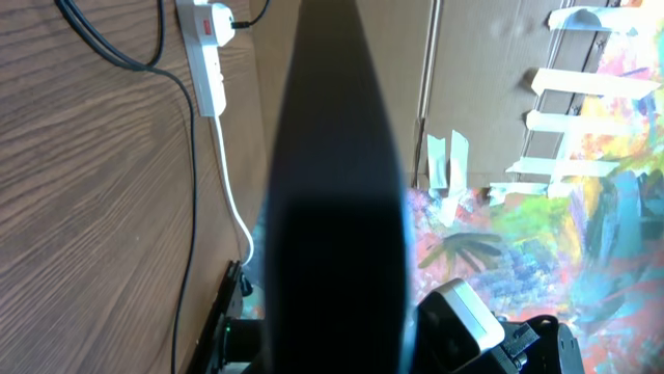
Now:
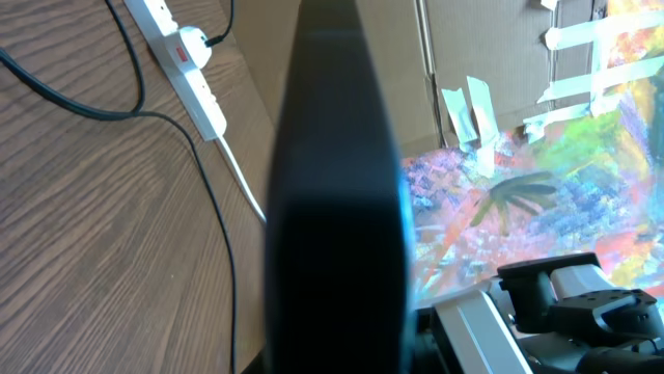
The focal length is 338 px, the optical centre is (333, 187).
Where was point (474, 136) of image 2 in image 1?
[444, 185]
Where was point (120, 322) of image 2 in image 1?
[79, 269]
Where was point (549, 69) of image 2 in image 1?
[523, 145]
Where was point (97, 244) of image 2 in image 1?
[79, 185]
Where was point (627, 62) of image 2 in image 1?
[585, 159]
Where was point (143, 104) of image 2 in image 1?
[158, 61]
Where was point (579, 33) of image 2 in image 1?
[554, 122]
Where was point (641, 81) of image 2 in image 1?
[593, 179]
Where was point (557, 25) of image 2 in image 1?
[539, 109]
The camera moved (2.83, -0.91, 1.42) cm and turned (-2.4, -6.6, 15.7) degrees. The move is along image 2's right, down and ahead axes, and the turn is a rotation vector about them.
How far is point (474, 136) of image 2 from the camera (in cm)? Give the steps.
In image 1: (444, 185)
Lens distortion: small
Without the rotation = (444, 185) rotated by (2.4, 6.6, -15.7) degrees = (482, 134)
Parallax in x = 482 − 474 = 8 px, too small to triangulate
Depth ≈ 98.3 cm
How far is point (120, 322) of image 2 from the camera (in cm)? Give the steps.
In image 1: (79, 269)
Lens distortion: small
Without the rotation = (79, 269) rotated by (2.4, 6.6, -15.7) degrees = (164, 304)
Parallax in x = 164 − 120 = 44 px
Pixels from centre = 164 − 333 = -169 px
Depth = (focal length × move right − pixels from centre × move ahead) / parallax = (338 × 2.83 − (-169) × 1.42) / 44 = (956.54 − (-239.98)) / 44 = 1196.52 / 44 = 27.2 cm
